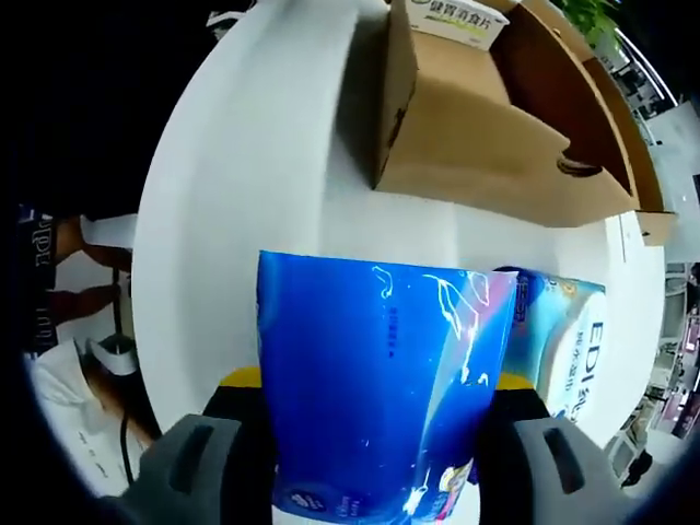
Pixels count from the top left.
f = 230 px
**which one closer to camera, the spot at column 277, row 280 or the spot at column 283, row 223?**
the spot at column 277, row 280

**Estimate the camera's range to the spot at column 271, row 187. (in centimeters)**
13.3 cm

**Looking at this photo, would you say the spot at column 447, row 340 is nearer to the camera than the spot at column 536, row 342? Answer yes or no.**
yes

